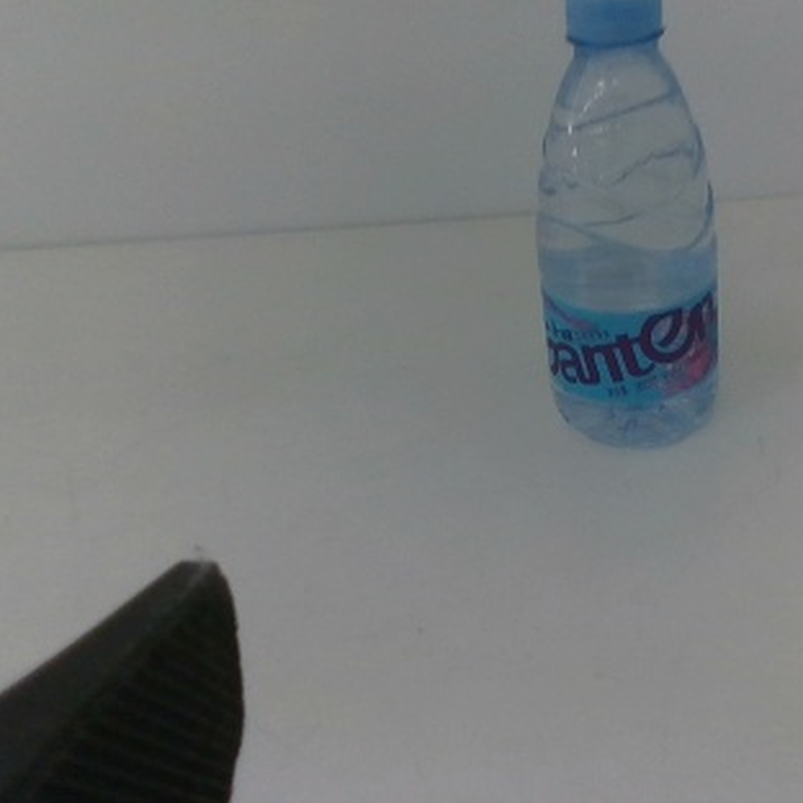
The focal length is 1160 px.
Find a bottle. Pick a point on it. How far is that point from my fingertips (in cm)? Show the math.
Where the fingertips would meet: at (594, 647), depth ≈ 11.9 cm
Bottle: at (626, 225), depth ≈ 39.4 cm
Ahead = object depth − fingertip depth = 39.4 − 11.9 = 27.5 cm
Right of the fingertips ≈ 2.6 cm
Down from the fingertips ≈ -7.0 cm
Total distance = √(ahead² + right² + down²) = √(27.5² + 2.6² + (-7.0)²) = 28.5 cm
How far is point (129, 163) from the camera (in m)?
0.642
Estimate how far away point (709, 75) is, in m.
0.609
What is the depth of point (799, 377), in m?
0.477
